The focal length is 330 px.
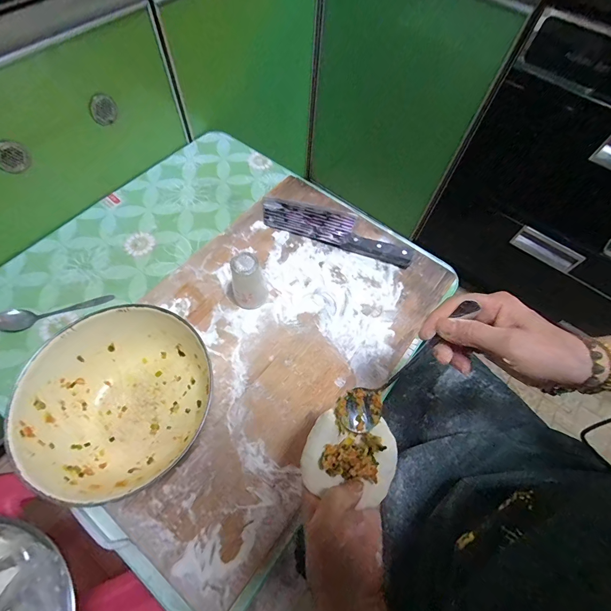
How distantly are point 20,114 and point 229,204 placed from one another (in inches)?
17.94

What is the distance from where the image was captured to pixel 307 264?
537mm

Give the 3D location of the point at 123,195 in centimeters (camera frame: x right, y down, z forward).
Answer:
(-34.2, -20.6, 61.7)

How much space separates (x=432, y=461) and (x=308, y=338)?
0.222m

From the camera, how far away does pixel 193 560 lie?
0.355m

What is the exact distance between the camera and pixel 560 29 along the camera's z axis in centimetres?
56.8

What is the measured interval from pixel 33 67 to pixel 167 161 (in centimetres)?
28.5

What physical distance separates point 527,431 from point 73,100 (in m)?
0.982

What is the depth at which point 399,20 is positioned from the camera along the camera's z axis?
735 mm

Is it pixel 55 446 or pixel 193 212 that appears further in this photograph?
pixel 193 212

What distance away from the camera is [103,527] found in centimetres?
38.0

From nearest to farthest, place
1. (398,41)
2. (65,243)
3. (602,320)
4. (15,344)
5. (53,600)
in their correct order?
(53,600)
(15,344)
(65,243)
(398,41)
(602,320)

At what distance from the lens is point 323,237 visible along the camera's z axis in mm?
561

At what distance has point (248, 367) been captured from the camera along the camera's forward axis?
0.456 metres

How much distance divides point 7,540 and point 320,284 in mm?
514

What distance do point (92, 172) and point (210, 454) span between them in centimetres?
68.5

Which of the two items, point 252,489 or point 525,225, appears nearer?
point 252,489

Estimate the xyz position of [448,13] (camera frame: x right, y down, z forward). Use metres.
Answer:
(0.287, -0.588, 0.660)

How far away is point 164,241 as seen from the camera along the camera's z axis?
568 mm

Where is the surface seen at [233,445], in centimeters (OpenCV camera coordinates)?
(-9.0, 17.4, 41.0)

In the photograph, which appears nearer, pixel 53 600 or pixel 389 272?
pixel 53 600

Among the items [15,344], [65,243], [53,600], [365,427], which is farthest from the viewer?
[65,243]

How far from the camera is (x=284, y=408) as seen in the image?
43.3 centimetres
